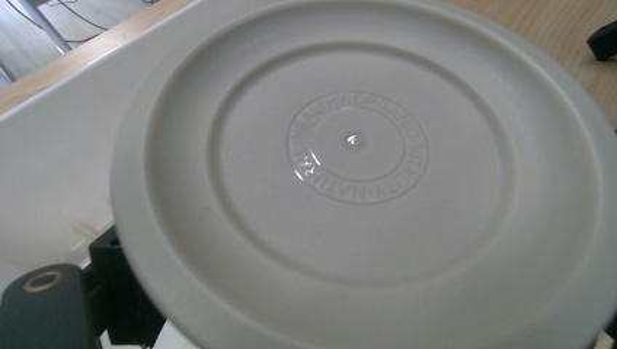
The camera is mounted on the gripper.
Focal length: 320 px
Q: Need the closer of the spot at [146, 16] and the spot at [32, 204] to the camera.
A: spot at [32, 204]
Q: Quick one: depth of the spot at [47, 146] (centimeters)? Just the number.
A: 16.6
Q: Which one is more distant from the lens: the spot at [16, 32] or the spot at [150, 54]?
A: spot at [16, 32]
Q: Determine whether the spot at [53, 160] is positioned at a distance of less than 30 cm from the camera. (Y/N)
A: Y
Q: What's the spatial distance between the spot at [53, 160] and the spot at [150, 54] (centimeters)? Just the number.
A: 7.9
